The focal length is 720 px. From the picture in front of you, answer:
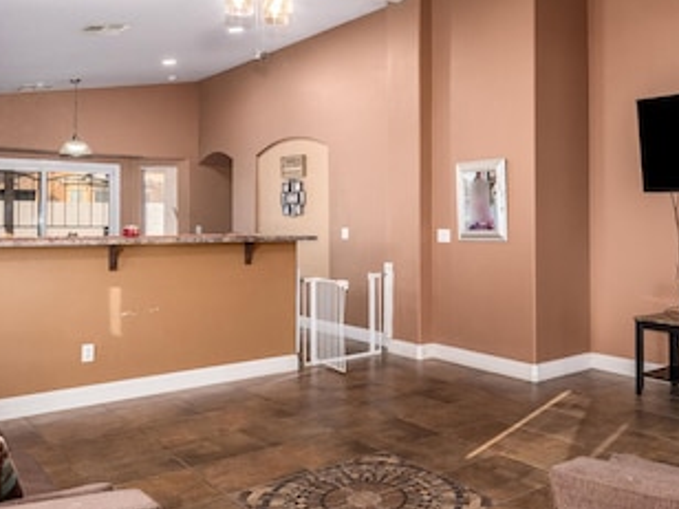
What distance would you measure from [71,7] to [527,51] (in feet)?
12.0

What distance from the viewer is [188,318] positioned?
5.38 metres

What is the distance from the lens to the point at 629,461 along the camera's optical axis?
4.65 ft

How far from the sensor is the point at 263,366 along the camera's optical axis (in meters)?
5.66

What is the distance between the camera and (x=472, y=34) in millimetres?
5685

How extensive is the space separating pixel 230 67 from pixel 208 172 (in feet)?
6.12

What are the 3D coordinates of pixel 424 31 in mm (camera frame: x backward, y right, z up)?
(-6094, 741, 1922)

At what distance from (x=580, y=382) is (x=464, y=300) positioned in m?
1.20

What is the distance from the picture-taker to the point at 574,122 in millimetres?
5346

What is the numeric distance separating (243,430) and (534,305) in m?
2.29

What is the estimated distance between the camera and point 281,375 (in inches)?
222

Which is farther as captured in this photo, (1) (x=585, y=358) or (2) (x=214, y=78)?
(2) (x=214, y=78)

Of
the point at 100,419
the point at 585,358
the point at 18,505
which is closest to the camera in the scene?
the point at 18,505

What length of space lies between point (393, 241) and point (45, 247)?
9.59 feet

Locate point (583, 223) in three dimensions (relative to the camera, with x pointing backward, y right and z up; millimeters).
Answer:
(-5441, 1905, 241)

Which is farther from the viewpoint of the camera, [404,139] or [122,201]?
[122,201]

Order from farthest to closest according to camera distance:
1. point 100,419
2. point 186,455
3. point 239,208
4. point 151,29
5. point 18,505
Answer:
point 239,208 → point 151,29 → point 100,419 → point 186,455 → point 18,505

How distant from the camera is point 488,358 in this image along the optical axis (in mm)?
5688

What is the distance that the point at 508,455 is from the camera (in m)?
3.69

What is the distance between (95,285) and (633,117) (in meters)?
3.96

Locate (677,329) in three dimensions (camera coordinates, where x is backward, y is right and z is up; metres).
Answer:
(-4.33, 2.12, -0.47)

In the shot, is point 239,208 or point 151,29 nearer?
point 151,29

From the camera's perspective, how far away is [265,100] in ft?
28.8
